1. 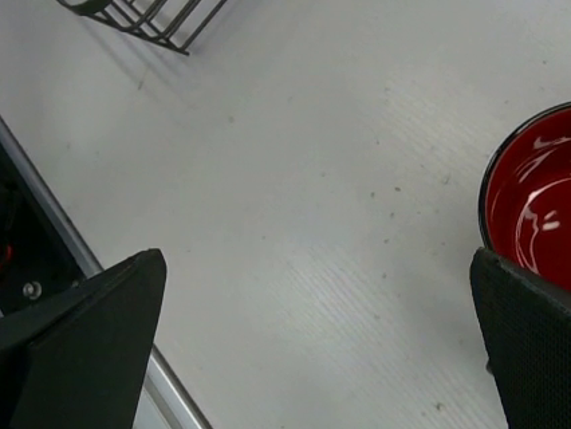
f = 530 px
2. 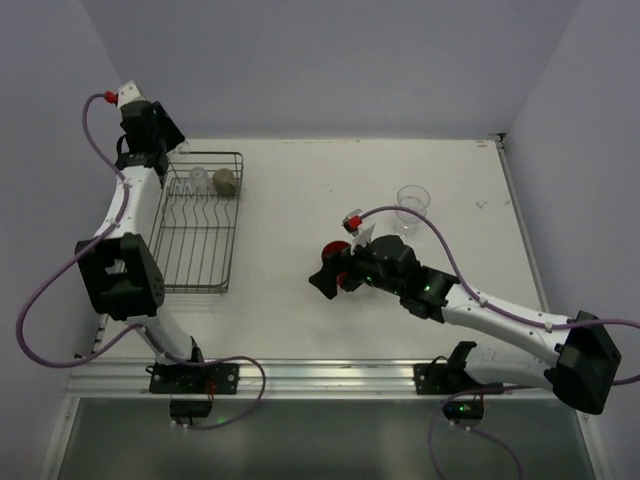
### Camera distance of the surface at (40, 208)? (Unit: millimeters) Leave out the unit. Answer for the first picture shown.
433

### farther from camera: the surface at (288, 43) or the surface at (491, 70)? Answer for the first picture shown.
surface at (288, 43)

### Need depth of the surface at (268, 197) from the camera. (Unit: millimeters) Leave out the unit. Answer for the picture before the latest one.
349

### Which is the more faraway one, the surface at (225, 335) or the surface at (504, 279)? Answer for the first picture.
surface at (225, 335)

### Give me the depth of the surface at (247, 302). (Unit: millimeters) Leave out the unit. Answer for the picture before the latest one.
340

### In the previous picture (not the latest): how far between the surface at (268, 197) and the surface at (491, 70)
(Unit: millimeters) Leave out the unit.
159

